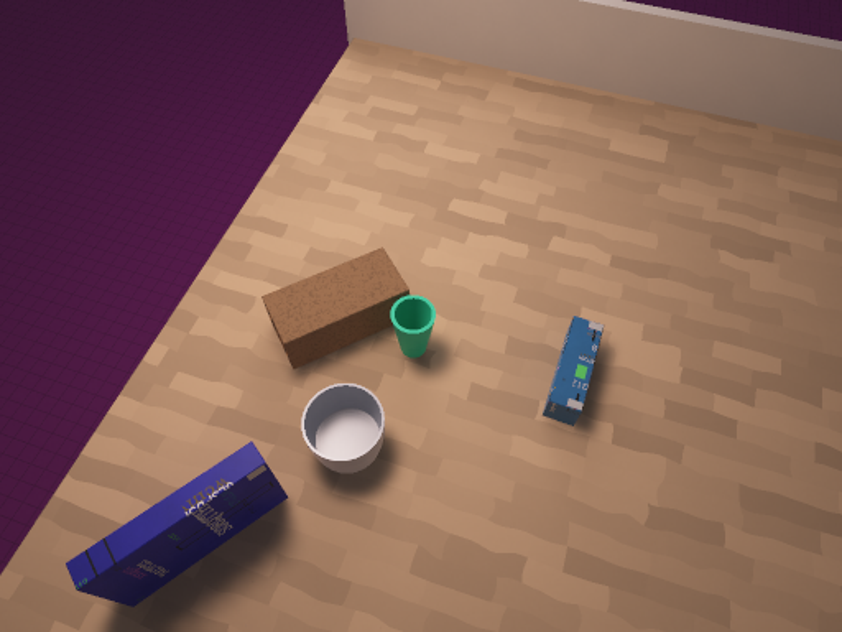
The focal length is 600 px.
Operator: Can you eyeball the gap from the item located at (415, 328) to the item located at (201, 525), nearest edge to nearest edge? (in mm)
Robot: 183 millimetres.
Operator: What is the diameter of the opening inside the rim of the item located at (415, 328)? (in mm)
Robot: 40 millimetres.
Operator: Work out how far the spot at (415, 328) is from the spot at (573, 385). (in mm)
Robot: 185 millimetres.
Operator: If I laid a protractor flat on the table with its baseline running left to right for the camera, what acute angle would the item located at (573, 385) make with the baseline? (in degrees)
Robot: 69 degrees.
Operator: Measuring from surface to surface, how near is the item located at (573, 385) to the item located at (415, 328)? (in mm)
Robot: 140 millimetres.
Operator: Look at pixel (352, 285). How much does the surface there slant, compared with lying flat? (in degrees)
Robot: 0 degrees.
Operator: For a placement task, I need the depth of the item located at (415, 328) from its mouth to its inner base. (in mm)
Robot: 65 millimetres.
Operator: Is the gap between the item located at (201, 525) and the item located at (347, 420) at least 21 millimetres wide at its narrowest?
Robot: Yes.
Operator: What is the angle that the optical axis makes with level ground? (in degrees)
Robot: 58 degrees.
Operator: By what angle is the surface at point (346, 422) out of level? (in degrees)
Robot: 0 degrees.
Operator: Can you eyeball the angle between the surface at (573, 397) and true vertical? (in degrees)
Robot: 89 degrees.
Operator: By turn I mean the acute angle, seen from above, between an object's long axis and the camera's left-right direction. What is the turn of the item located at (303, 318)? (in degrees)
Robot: 28 degrees.
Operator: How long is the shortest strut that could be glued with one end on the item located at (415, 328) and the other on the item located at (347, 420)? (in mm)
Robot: 69 millimetres.
